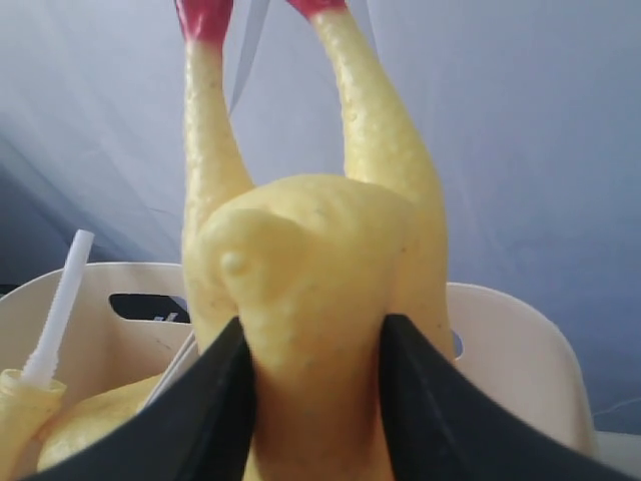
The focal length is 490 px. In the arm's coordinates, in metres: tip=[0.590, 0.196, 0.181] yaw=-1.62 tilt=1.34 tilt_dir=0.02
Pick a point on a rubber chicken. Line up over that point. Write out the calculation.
Rubber chicken: at (310, 256)
Spot straight below the gripper: (316, 350)
Gap right in the picture ≈ 0.006 m
Gap up in the picture ≈ 0.001 m
Picture right, in the arm's axes = (cos(yaw), sin(yaw)) = (cos(-1.62), sin(-1.62)) = (-0.049, -0.999)
Picture up, in the arm's axes = (-sin(yaw), cos(yaw)) = (0.999, -0.049)
Move = gap right · picture right + gap up · picture up = 0.006 · (-0.049, -0.999) + 0.001 · (0.999, -0.049) = (0.001, -0.006) m
New position = tip + move = (0.590, 0.196) + (0.001, -0.006) = (0.591, 0.190) m
Length of the move = √(0.001² + (-0.006)²) = 0.006 m
Lined up before moving (within 0.02 m)? 0.006 < 0.02, so yes
